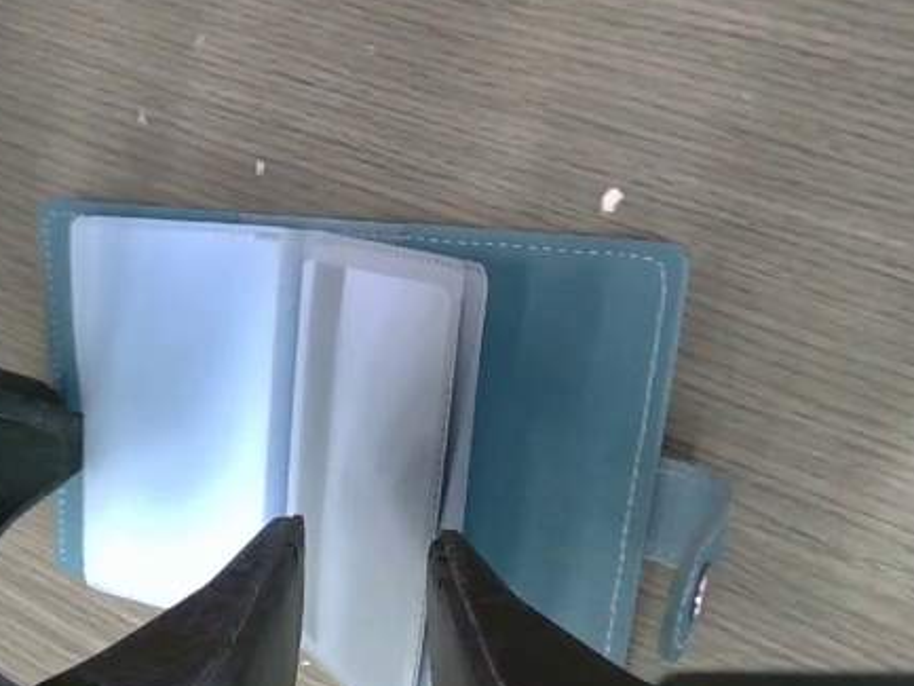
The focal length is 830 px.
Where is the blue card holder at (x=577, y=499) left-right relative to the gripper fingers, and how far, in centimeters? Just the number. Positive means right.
+4.6
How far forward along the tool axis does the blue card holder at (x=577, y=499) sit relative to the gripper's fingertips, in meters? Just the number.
0.023
